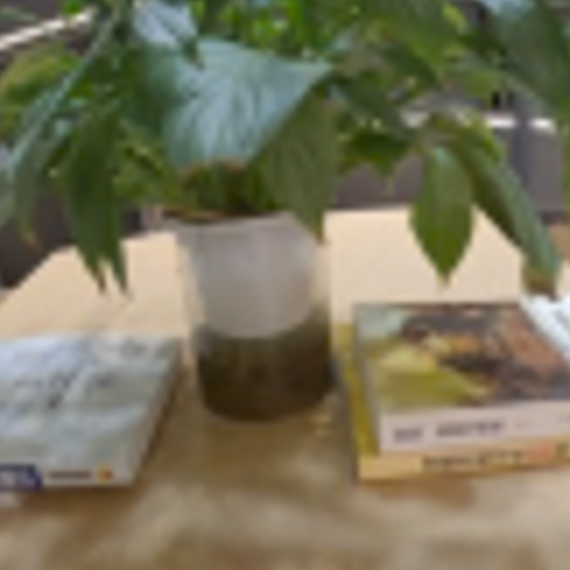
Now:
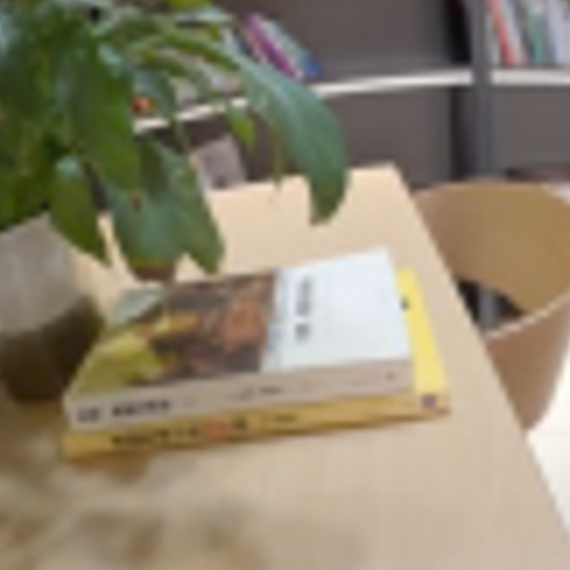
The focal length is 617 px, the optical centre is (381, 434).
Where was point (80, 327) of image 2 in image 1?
[318, 339]
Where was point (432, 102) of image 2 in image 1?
hidden
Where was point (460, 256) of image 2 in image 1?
hidden
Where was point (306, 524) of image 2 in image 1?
out of view
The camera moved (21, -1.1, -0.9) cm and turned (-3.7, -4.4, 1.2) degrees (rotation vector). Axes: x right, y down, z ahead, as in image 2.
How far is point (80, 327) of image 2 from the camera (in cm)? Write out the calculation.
Same point in image 1: (318, 339)
Lens distortion: too large to triangulate
Depth by eye ≈ 41.0 cm
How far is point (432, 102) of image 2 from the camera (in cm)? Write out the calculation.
Same point in image 1: hidden, so can't triangulate
Depth by eye ≈ 173.0 cm
